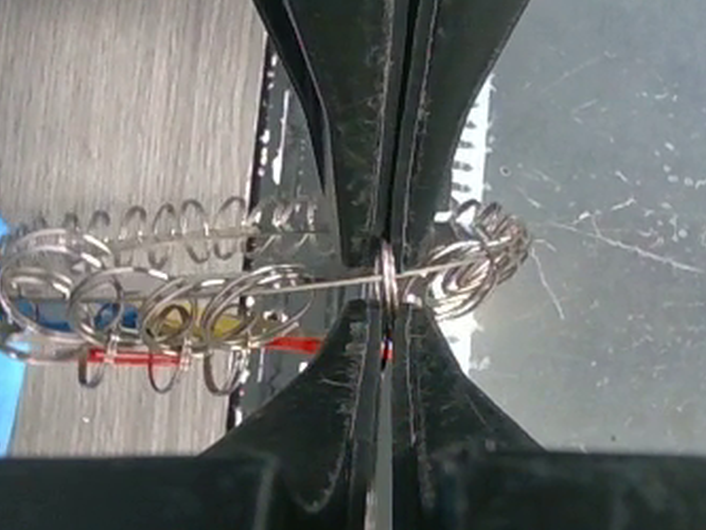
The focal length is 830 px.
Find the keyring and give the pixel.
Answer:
(117, 299)

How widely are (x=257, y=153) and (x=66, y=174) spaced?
0.080m

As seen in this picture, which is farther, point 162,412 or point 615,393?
point 615,393

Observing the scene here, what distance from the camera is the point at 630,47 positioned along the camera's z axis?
1.615 feet

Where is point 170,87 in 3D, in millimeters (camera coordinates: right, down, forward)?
(-72, -70, 331)

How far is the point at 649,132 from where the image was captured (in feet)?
1.655

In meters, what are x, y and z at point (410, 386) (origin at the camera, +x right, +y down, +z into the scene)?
(0.007, 0.015, 0.101)

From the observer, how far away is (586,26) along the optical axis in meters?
0.469

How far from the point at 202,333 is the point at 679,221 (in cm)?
44.0

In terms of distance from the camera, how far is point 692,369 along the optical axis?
1.749 ft

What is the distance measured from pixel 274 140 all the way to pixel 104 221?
0.275 ft

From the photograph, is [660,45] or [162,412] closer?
[162,412]

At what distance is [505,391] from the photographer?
0.437 meters

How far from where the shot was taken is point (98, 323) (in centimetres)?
15.6

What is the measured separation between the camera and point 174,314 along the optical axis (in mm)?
155

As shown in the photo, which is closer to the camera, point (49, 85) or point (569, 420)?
point (49, 85)

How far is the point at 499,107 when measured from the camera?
431 mm

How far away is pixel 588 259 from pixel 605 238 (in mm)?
20
